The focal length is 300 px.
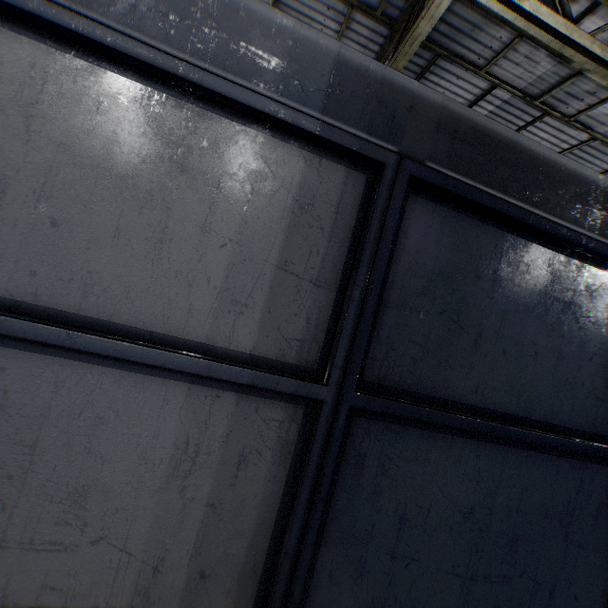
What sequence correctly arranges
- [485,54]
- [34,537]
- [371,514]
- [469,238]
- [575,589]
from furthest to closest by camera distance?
[485,54] > [575,589] > [469,238] > [371,514] > [34,537]

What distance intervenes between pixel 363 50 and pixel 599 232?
6.91 metres

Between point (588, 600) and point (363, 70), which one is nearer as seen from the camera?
point (363, 70)

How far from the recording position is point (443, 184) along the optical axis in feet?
4.47

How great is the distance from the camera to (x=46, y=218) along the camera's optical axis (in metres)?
1.06

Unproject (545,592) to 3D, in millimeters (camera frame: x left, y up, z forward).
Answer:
(-1278, -1525, 1607)

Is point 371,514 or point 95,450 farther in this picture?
point 371,514

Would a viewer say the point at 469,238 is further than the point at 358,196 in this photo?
Yes

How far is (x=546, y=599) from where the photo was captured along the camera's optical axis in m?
1.61

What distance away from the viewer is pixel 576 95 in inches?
241

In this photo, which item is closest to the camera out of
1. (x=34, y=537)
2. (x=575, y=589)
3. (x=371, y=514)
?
(x=34, y=537)

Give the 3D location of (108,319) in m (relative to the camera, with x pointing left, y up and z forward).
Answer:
(0.71, -0.06, 1.11)

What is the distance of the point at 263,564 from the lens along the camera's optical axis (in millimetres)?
1252

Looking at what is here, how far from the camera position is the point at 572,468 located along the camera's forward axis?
5.38 ft

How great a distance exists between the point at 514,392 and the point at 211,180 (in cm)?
174

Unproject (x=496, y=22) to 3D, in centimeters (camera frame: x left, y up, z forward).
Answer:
(-330, 483, 521)

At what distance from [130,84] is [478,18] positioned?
686 centimetres

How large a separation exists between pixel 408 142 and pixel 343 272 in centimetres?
63

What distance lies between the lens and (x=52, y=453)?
1.07 m

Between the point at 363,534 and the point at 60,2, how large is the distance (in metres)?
2.32

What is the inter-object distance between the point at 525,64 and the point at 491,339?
7176 mm

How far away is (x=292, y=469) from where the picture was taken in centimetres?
127

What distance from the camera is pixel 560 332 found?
5.27ft
